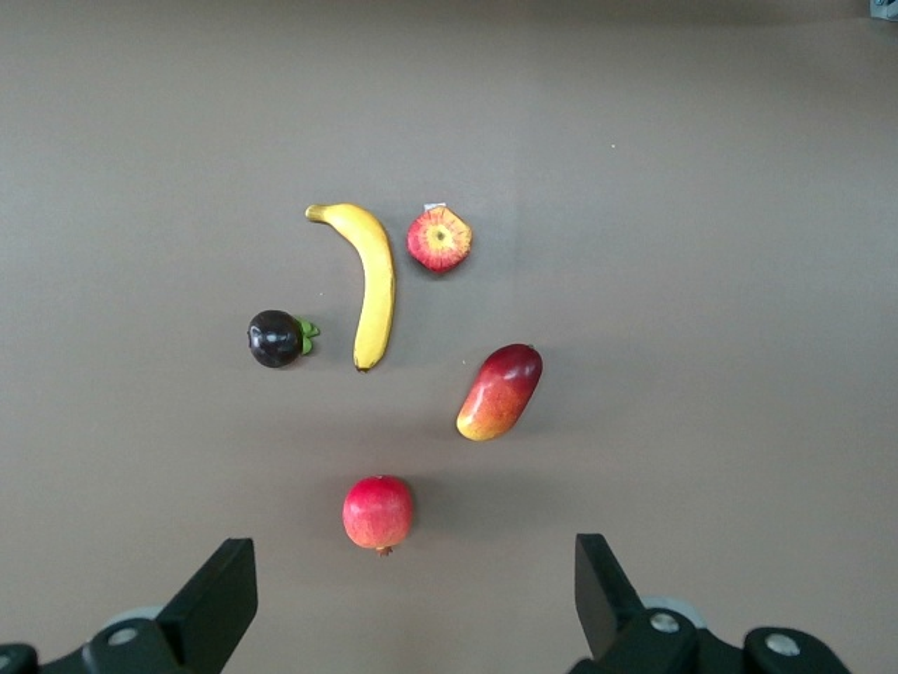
I need the width of the dark purple mangosteen. I need it in inches.
=> 2.7 inches
Width of the red-and-dark mango greater than 1 inch? Yes or no?
=> yes
I'd like the distance from the camera to the red-and-dark mango. I need it in inches.
=> 22.8 inches
From end to end, how long is the red-and-dark mango in inches?
=> 4.6 inches
Find the depth of the red pomegranate. I need it in inches.
=> 22.8 inches
distance camera the apple
I need it in inches.
=> 22.2 inches
